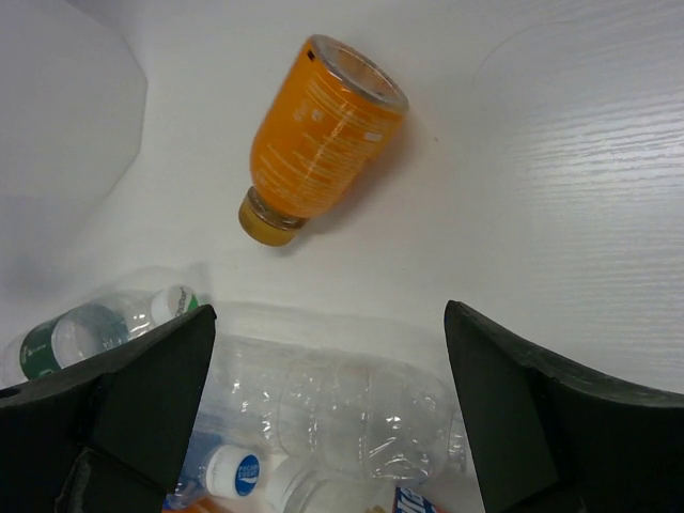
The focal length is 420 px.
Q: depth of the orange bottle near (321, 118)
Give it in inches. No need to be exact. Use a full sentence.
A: The distance from the camera to the orange bottle near (321, 118) is 8 in.
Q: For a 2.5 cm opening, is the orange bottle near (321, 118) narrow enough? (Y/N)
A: N
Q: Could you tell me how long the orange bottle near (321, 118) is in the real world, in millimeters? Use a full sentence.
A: Physically, the orange bottle near (321, 118) is about 122 mm in length.
